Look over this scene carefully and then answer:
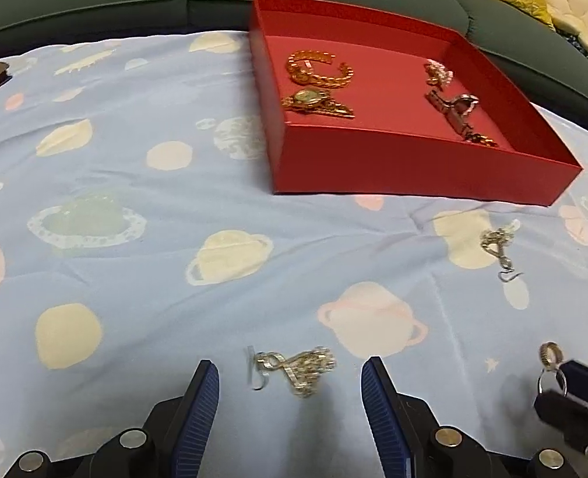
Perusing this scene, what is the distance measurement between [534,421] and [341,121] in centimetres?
23.6

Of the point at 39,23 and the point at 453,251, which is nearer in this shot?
the point at 453,251

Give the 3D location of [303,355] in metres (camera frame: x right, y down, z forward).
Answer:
(0.004, 0.051, 0.153)

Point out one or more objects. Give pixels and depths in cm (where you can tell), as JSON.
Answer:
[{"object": "open red cardboard tray", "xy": [423, 168], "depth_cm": 20.2}, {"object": "tangled silver chain necklace", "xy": [298, 369]}, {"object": "watch", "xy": [310, 98], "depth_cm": 25.1}]

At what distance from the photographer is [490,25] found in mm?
759

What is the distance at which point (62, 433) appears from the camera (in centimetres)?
11.2

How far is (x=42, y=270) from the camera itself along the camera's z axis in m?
0.15

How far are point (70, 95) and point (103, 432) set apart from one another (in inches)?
10.21

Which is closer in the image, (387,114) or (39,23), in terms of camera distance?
(387,114)

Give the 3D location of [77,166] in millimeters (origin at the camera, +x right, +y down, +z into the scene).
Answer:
(-138, -50, 199)

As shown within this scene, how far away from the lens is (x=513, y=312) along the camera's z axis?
18.4 cm

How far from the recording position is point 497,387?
154 millimetres

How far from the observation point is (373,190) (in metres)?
0.21

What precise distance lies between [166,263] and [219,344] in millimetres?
49

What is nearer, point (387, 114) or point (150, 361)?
point (150, 361)

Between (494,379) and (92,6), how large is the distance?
98.1cm

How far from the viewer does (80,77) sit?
0.26m

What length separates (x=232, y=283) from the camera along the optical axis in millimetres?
168
